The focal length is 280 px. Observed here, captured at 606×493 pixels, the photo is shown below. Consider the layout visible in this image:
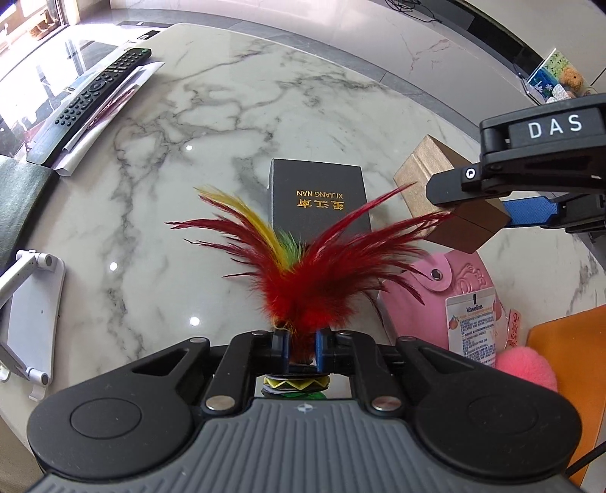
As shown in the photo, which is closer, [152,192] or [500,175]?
[500,175]

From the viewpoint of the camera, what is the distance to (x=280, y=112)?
0.26m

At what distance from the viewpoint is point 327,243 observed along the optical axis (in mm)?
144

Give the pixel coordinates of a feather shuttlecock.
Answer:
(303,273)

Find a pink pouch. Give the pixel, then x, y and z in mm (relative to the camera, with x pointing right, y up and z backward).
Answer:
(455, 288), at (113, -26, -191)

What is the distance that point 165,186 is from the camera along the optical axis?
20.7 cm

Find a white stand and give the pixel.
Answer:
(30,303)

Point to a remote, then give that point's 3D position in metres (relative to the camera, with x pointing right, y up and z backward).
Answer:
[91,102], at (-0.233, 0.165, -0.210)

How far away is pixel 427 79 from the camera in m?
0.95

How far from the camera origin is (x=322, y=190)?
0.19 m

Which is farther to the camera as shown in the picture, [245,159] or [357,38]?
[357,38]

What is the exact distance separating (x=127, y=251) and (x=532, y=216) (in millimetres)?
272

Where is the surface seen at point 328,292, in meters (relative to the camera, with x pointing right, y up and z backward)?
(0.011, -0.018, -0.135)

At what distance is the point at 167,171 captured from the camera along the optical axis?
212 mm

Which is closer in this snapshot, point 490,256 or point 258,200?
point 258,200

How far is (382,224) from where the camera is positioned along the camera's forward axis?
0.761 feet

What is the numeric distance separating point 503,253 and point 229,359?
0.969 ft

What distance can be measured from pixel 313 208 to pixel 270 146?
0.302 ft

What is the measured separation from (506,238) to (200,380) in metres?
0.32

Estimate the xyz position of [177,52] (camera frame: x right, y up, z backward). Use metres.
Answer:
(-0.170, 0.268, -0.278)

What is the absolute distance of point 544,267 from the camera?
0.866 ft

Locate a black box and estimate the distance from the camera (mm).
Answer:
(318, 199), 190 mm
